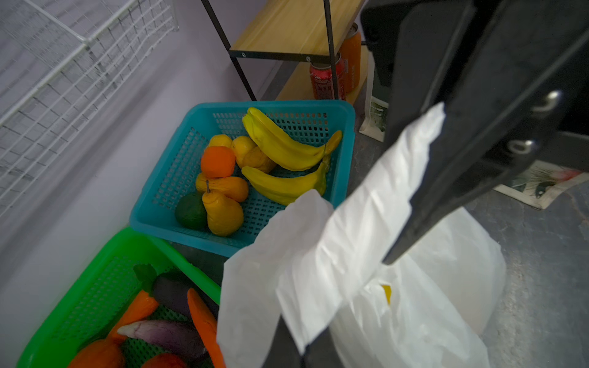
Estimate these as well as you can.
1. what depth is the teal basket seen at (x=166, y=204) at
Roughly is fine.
0.39 m.
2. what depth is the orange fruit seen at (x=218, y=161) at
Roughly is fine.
0.39 m.
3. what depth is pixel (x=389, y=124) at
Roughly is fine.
0.07 m.
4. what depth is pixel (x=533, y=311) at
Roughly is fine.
0.25 m.
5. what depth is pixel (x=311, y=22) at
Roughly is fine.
0.34 m.
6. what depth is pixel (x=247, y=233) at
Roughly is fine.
0.39 m.
